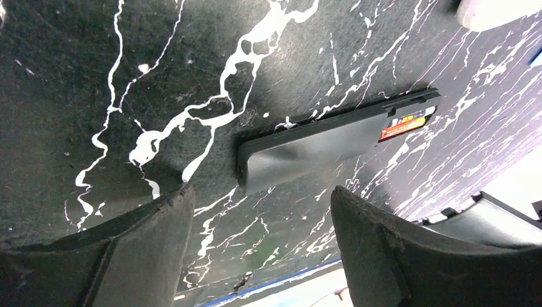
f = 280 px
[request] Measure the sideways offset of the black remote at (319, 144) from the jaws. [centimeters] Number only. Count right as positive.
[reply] 3.3
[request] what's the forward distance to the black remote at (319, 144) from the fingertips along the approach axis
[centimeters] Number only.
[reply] 2.4
